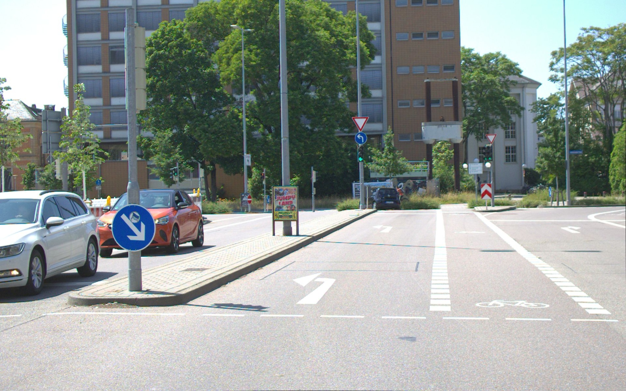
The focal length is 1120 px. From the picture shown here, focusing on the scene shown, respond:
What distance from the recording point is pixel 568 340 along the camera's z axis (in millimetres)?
10919

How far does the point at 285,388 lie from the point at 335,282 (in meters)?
8.61

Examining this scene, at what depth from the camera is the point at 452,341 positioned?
10.9 meters

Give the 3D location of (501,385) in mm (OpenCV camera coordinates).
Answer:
(1460, 1477, 8547)

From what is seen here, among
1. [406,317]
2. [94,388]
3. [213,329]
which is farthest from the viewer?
[406,317]

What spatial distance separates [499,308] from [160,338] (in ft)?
14.7

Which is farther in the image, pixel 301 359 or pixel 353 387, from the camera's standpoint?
pixel 301 359

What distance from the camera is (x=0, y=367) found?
9.38 metres

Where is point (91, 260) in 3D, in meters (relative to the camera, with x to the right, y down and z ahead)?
(-3.50, 1.09, 17.77)

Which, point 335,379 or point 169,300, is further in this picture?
point 169,300

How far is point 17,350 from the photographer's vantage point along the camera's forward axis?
10306 millimetres

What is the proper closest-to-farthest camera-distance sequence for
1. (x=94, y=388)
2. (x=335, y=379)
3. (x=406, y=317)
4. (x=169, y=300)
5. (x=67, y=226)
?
(x=94, y=388) → (x=335, y=379) → (x=406, y=317) → (x=169, y=300) → (x=67, y=226)

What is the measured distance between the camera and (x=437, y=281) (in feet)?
55.9

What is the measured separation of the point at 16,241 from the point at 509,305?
22.2 feet

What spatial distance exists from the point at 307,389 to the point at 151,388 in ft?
3.91

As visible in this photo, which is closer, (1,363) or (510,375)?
(510,375)

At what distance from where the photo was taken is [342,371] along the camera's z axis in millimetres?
9183

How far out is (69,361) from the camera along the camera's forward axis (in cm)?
973

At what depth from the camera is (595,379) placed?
8.77 metres

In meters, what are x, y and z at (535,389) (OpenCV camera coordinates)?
(1.67, 1.46, 8.28)

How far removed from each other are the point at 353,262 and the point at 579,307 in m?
7.65

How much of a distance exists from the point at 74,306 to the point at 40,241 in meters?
2.01

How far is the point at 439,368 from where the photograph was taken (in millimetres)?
9371
